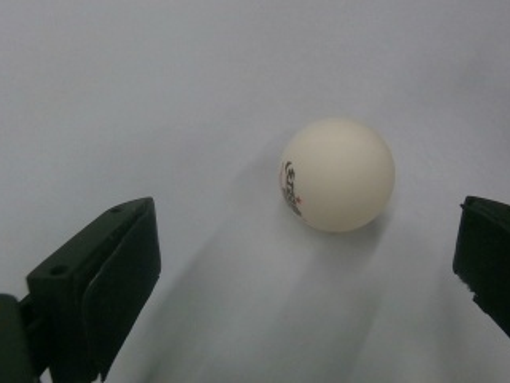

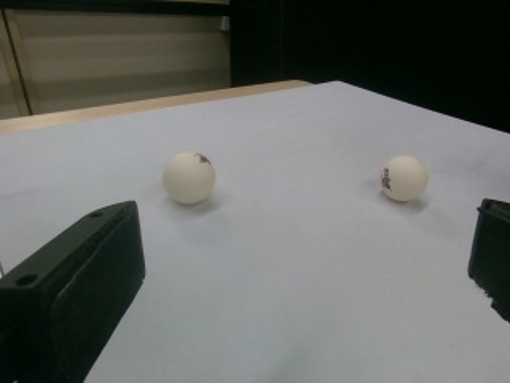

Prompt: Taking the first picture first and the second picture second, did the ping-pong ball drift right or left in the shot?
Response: Left

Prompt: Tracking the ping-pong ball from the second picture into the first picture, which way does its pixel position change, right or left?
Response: Right

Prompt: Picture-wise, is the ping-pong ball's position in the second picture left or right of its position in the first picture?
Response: Left

